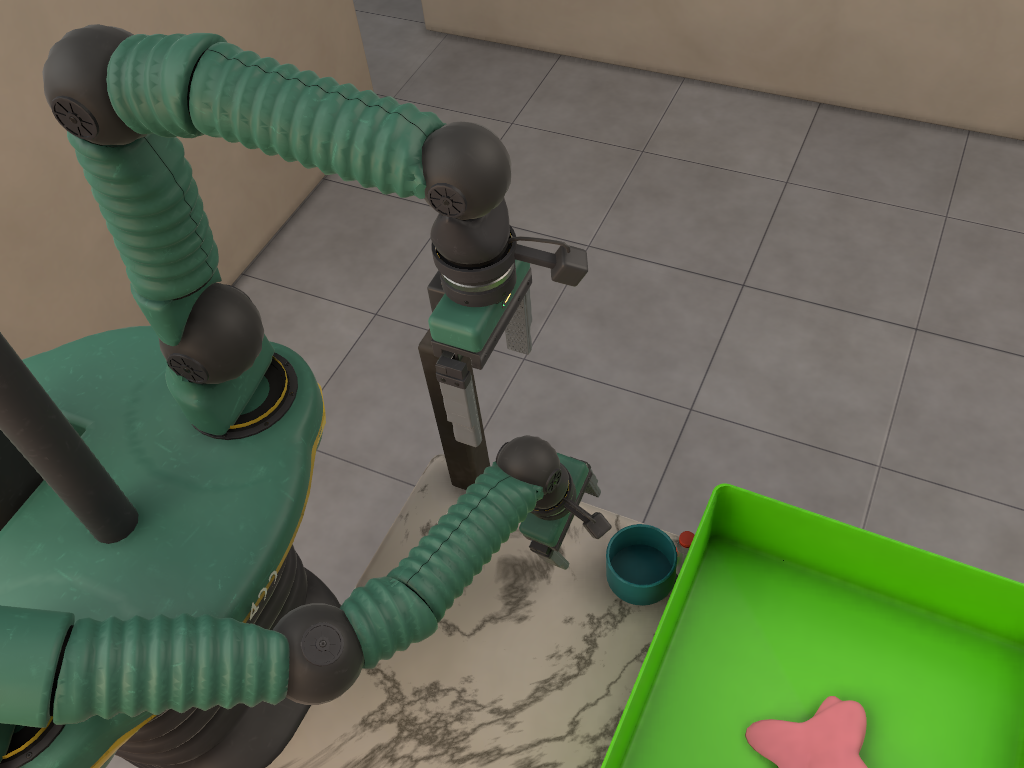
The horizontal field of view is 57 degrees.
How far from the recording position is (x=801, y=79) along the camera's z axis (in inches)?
129.54

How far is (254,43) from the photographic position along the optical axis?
9.086ft

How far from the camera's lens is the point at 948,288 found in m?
2.748

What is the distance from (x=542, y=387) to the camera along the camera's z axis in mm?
2645

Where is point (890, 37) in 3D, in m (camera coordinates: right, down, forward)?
(1.228, -1.125, 3.046)

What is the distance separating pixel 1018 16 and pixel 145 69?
2.924 m

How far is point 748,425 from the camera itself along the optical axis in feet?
8.227

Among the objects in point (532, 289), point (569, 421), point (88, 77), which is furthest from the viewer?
point (532, 289)

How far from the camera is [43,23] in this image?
2.110 meters

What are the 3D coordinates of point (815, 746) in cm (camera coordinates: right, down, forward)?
(36.5, 43.6, 113.0)

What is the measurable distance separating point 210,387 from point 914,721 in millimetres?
931

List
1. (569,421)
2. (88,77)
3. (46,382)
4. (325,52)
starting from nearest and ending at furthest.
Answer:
(88,77) → (46,382) → (569,421) → (325,52)

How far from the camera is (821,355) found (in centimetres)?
263.3

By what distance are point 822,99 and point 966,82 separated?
18.26 inches

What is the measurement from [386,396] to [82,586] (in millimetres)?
1724

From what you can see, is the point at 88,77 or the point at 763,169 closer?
the point at 88,77

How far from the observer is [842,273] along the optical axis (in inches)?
111.00

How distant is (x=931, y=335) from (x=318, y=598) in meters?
2.024

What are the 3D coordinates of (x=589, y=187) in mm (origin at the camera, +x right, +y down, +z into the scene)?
(261, -661, 3156)

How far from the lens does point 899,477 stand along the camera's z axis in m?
2.372

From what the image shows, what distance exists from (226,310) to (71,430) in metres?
0.193

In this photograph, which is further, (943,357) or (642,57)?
(642,57)

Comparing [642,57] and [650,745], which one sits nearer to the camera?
[650,745]
